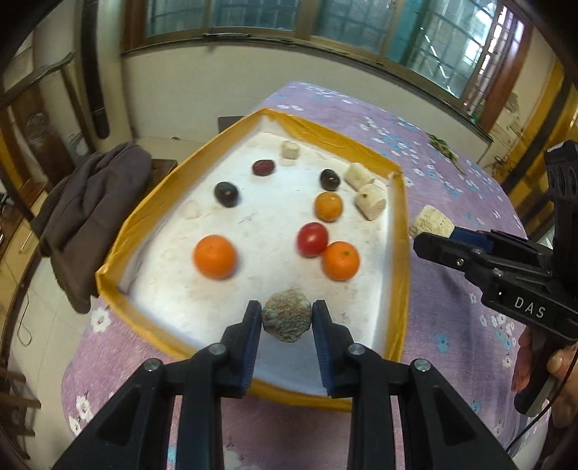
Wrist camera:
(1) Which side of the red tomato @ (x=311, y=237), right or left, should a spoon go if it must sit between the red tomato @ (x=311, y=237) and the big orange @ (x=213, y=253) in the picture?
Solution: Left.
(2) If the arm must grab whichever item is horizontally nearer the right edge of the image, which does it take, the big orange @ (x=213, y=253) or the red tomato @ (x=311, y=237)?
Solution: The red tomato.
